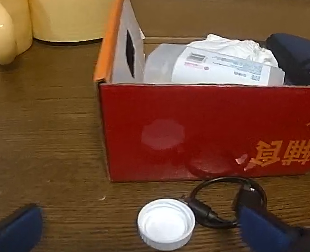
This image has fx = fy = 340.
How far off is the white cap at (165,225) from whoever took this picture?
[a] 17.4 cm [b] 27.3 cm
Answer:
a
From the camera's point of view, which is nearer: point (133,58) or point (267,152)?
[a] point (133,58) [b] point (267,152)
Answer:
b
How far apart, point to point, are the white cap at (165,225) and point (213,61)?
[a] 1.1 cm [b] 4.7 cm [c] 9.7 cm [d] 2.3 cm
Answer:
c
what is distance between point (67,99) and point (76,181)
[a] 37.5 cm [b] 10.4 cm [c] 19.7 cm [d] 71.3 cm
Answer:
b
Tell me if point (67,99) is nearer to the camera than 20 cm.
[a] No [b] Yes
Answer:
a
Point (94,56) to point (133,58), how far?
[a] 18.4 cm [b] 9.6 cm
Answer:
b
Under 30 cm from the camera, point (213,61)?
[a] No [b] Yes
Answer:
b
